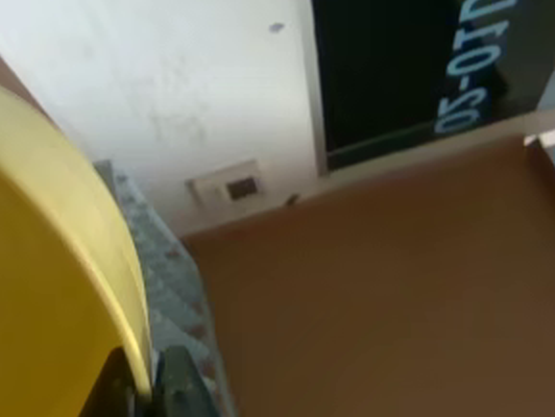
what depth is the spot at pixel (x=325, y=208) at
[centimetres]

Looks like 128.9 cm.

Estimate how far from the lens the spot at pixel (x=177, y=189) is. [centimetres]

About 113.3 cm.

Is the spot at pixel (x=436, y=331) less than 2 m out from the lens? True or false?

True

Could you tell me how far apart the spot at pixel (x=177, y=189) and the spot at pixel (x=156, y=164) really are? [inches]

Straight line: 4.3 in.

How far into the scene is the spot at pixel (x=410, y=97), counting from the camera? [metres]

That's 1.070 m.

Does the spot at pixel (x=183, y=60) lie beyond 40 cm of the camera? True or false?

True

